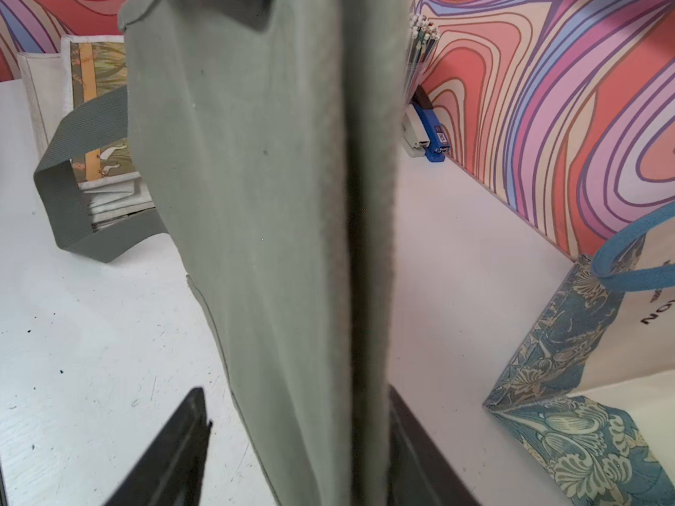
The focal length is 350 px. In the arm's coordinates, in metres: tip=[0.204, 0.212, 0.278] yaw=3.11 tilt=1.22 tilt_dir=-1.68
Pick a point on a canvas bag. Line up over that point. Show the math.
Canvas bag: at (647, 393)
Going straight down, the gripper lands at: (230, 502)
Offset right in the picture ≈ 0.293 m
Offset up in the picture ≈ 0.054 m
Picture right, in the arm's axes = (cos(yaw), sin(yaw)) = (cos(3.11), sin(3.11)) = (-1.000, 0.032)
Picture up, in the arm's axes = (-sin(yaw), cos(yaw)) = (-0.032, -1.000)
Move = offset right * picture right + offset up * picture up = 0.293 * (-1.000, 0.032) + 0.054 * (-0.032, -1.000) = (-0.295, -0.045) m
Goal = tip + move = (0.204, 0.212) + (-0.295, -0.045) = (-0.091, 0.167) m
Length of the move = sqrt((-0.295)^2 + (-0.045)^2) = 0.298 m
Lined up to begin with (within 0.02 m)? 0.298 >= 0.02, so no
